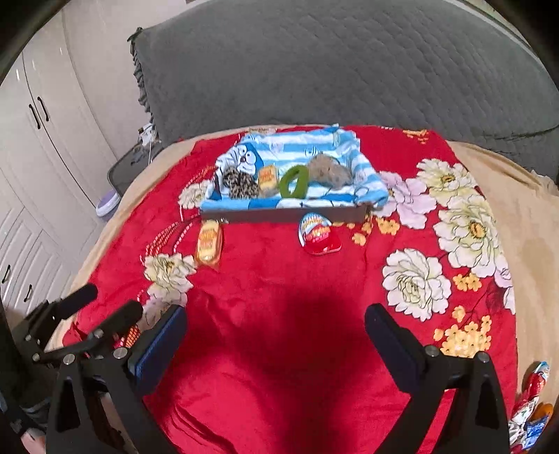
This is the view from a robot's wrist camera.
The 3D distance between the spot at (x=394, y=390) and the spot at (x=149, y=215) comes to 577 millimeters.
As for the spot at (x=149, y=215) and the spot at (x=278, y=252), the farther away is the spot at (x=149, y=215).
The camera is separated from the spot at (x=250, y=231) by 373 millimeters.
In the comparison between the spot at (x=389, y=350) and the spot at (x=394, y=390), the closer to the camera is the spot at (x=389, y=350).
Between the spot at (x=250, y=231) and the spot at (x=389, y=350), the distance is 318 millimeters.
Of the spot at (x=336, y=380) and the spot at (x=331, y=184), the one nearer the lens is the spot at (x=336, y=380).
